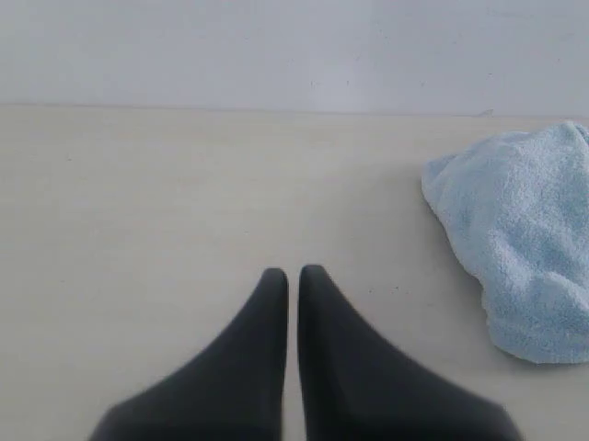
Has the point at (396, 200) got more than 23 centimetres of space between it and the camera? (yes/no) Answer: Yes
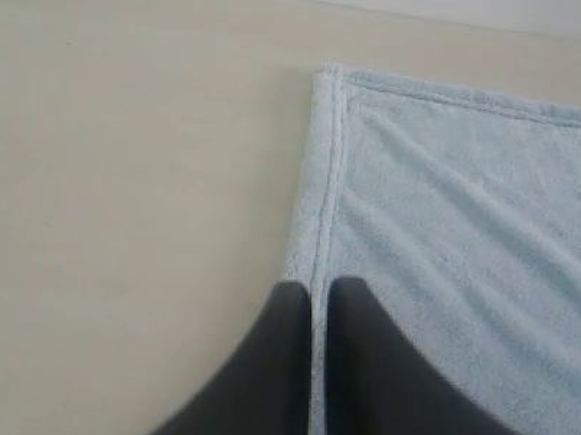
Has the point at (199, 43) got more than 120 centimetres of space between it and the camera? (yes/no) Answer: No
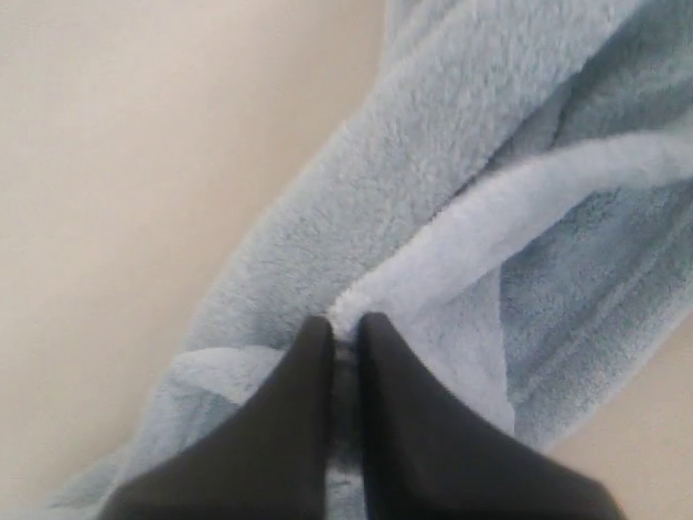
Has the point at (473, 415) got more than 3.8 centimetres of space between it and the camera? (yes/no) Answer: Yes
